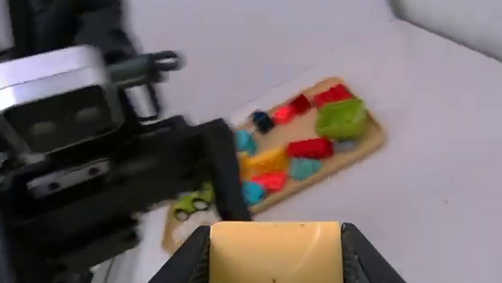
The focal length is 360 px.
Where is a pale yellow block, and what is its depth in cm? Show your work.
Pixel: (276, 272)
Edges: (210, 274), (342, 274)
Size in pixels = 342 - 210 = 132 px
Actual size ≈ 3.1 cm
Depth = focal length * actual size / size in pixels = 360 * 3.1 / 132 = 8.5 cm
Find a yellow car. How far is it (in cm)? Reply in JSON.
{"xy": [193, 202], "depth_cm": 56.7}
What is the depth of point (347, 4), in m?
0.806
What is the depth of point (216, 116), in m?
0.878
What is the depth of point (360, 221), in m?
0.409
